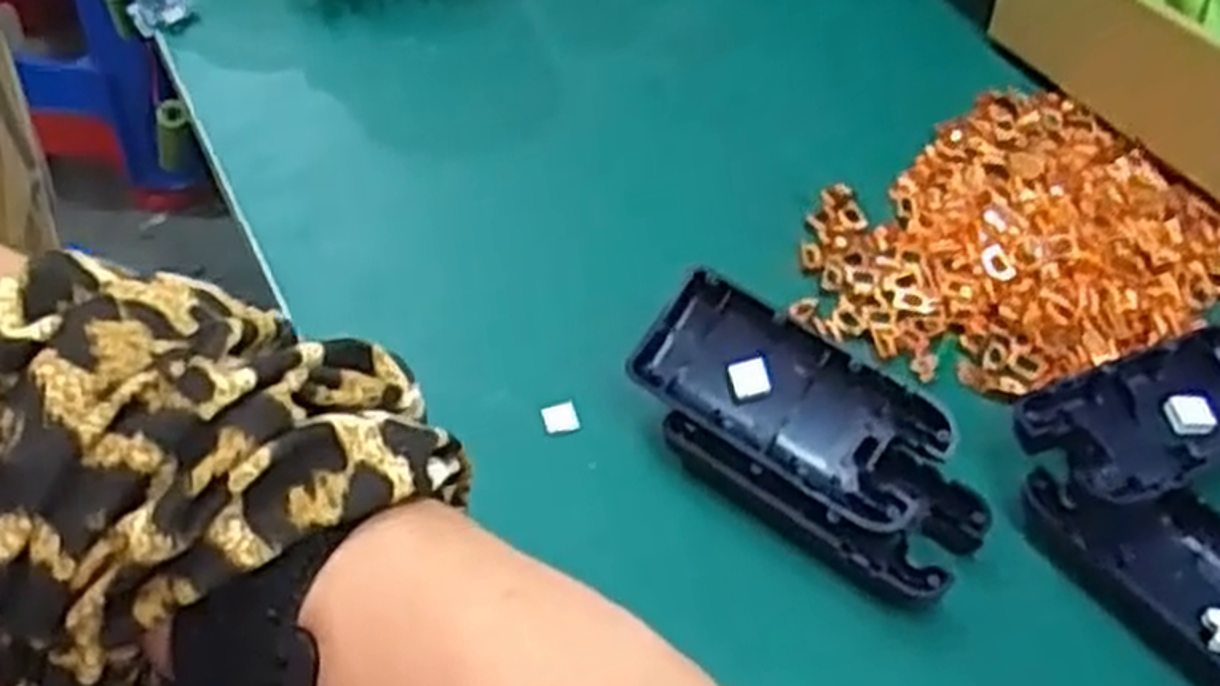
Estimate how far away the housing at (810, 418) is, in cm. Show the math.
Opposite edges: (652, 324), (978, 548)
Real size ≈ 12.0 cm
Apparent size = √((978 − 652)² + (548 − 324)²) = 396 px
Focal length ≈ 1250 px
Depth = focal length × real size ÷ apparent size = 1250 × 12.0 ÷ 396 = 37.9 cm
